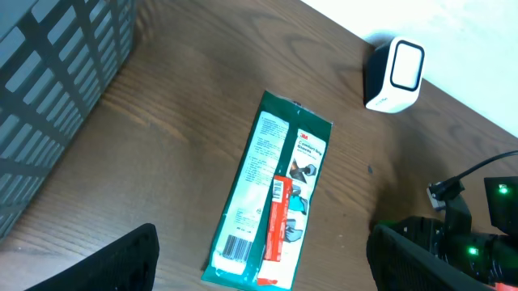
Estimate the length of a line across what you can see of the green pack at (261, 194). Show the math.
Physical size ≈ 12.9 cm
Opposite edges: (232, 185), (309, 209)
Apparent size = √((309 - 232)² + (209 - 185)²) = 81 px
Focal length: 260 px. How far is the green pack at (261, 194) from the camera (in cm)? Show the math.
Distance from the camera = focal length · physical size / apparent size = 260 · 12.9 / 81 = 41.4 cm
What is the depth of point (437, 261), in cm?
6.6
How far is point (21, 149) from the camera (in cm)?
20.8
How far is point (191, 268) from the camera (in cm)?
35.4
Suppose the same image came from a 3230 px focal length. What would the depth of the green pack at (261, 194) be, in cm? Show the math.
Distance from the camera = focal length · physical size / apparent size = 3230 · 12.9 / 81 = 514.4 cm
